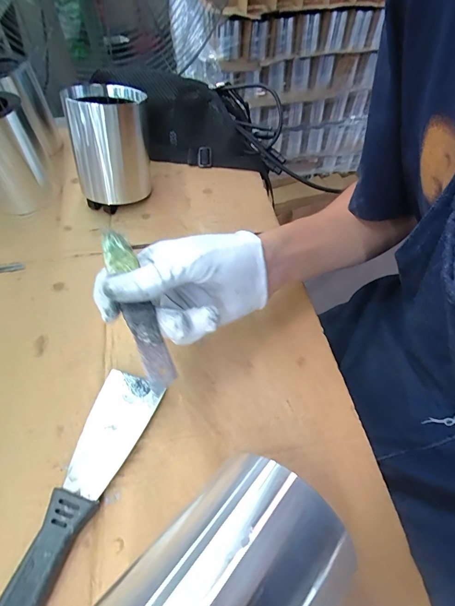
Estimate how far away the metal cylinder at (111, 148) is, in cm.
41.3
